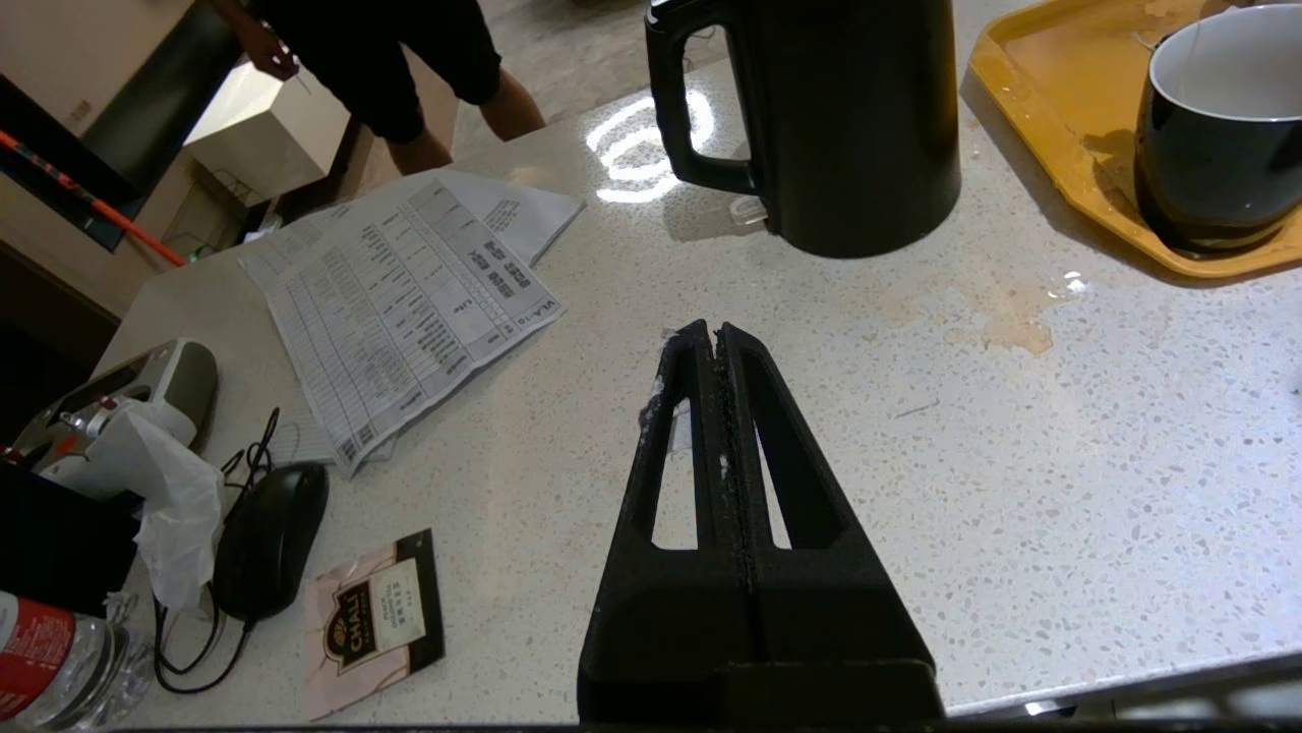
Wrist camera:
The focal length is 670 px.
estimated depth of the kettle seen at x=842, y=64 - 14 inches
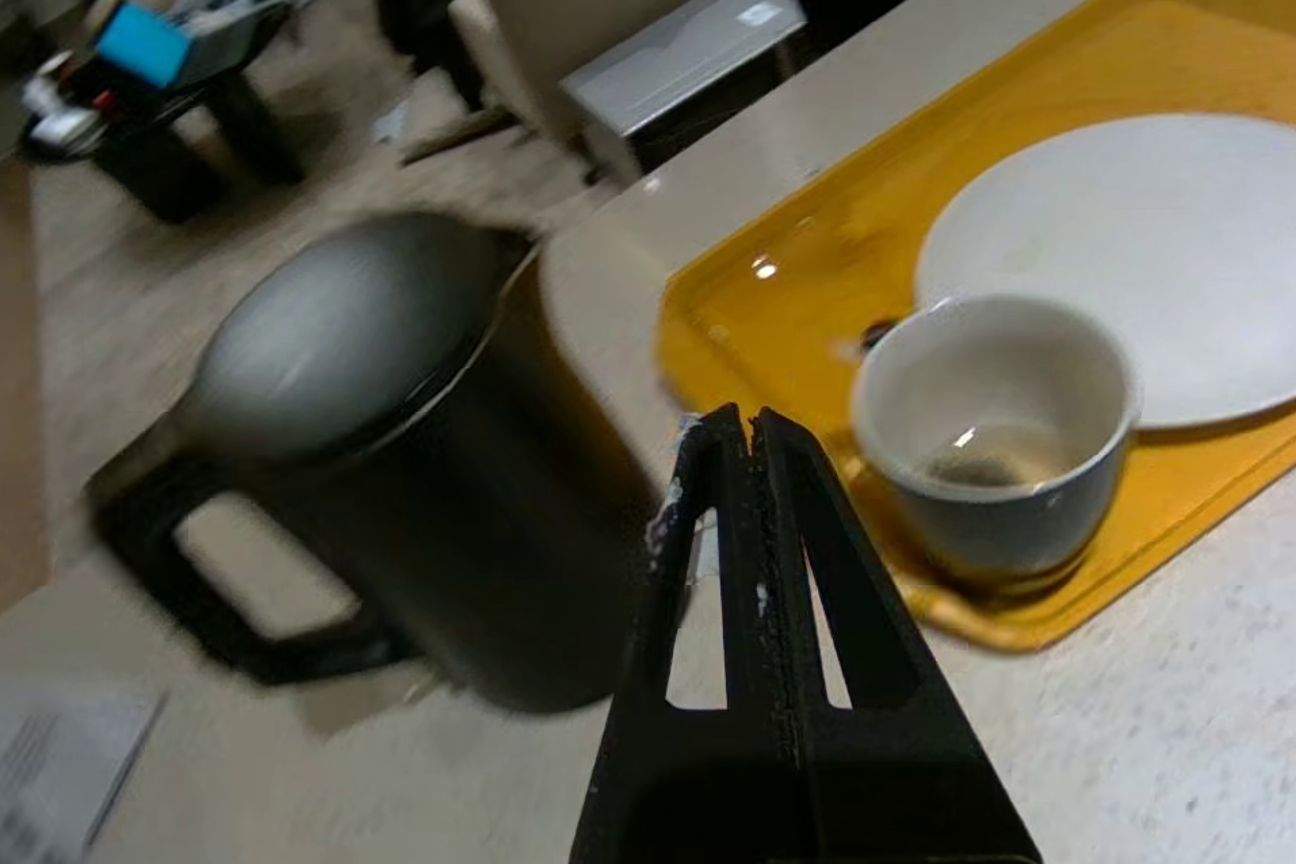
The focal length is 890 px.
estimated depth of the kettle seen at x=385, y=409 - 11 inches
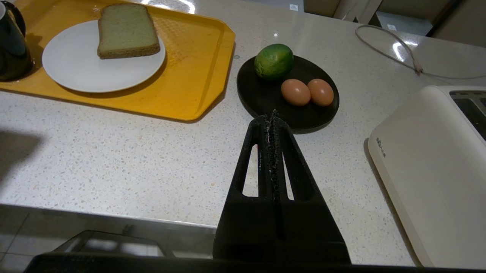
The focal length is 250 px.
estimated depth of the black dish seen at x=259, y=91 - 18 inches
